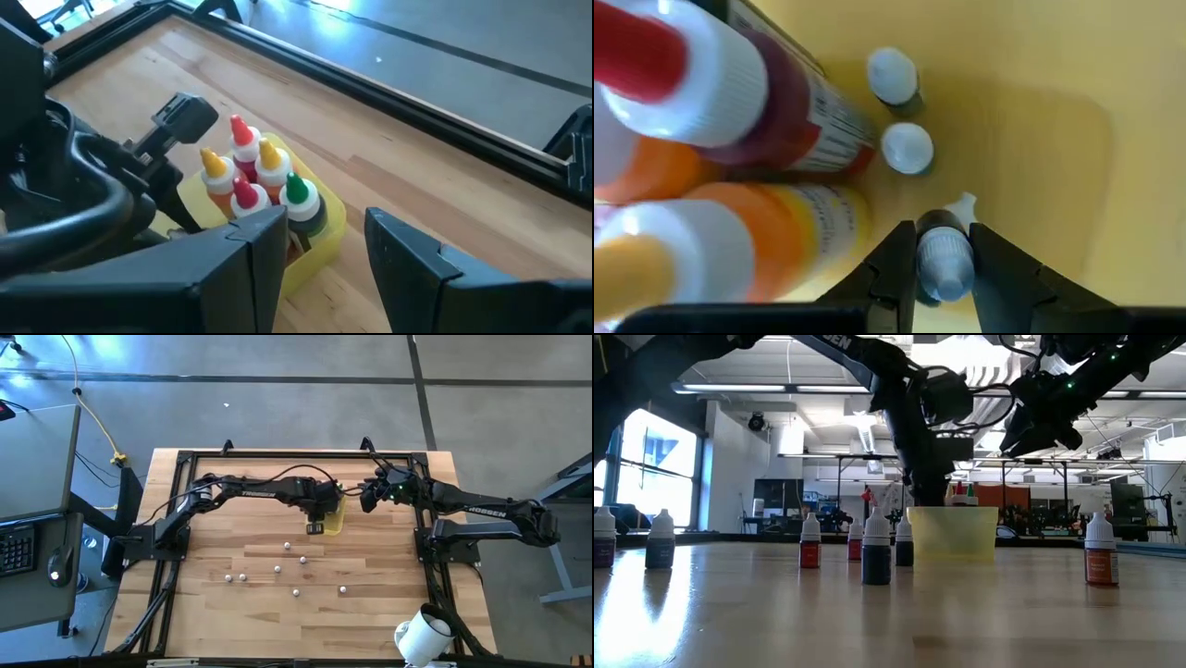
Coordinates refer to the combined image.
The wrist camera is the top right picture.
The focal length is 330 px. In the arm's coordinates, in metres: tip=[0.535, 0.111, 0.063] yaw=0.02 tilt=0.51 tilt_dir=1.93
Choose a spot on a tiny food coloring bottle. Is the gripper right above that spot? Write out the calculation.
Tiny food coloring bottle: at (945, 258)
Spot straight below the gripper: (949, 240)
Offset right in the image ≈ 0.002 m
Offset up in the image ≈ -0.003 m
Image right, in the arm's axes = (cos(yaw), sin(yaw)) = (cos(0.02), sin(0.02)) = (1.000, 0.020)
Image up, in the arm's axes = (-sin(yaw), cos(yaw)) = (-0.020, 1.000)
Move = offset right · image right + offset up · image up = 0.002 · (1.000, 0.020) + (-0.003) · (-0.020, 1.000) = (0.002, -0.003) m
Goal = tip + move = (0.535, 0.111) + (0.002, -0.003) = (0.537, 0.108) m
Distance to move = √(0.002² + (-0.003)²) = 0.004 m
Lined up (within 0.02 m)? 0.004 < 0.02, so yes
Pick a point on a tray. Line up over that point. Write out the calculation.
Tray: at (1037, 130)
Spot straight below the gripper: (949, 240)
Offset right in the image ≈ 0.036 m
Offset up in the image ≈ 0.047 m
Image right, in the arm's axes = (cos(yaw), sin(yaw)) = (cos(0.02), sin(0.02)) = (1.000, 0.020)
Image up, in the arm's axes = (-sin(yaw), cos(yaw)) = (-0.020, 1.000)
Move = offset right · image right + offset up · image up = 0.036 · (1.000, 0.020) + 0.047 · (-0.020, 1.000) = (0.035, 0.048) m
Goal = tip + move = (0.535, 0.111) + (0.035, 0.048) = (0.570, 0.159) m
Distance to move = √(0.035² + 0.048²) = 0.059 m
Lined up before the move (within 0.02 m)? 0.059 ≥ 0.02, so no
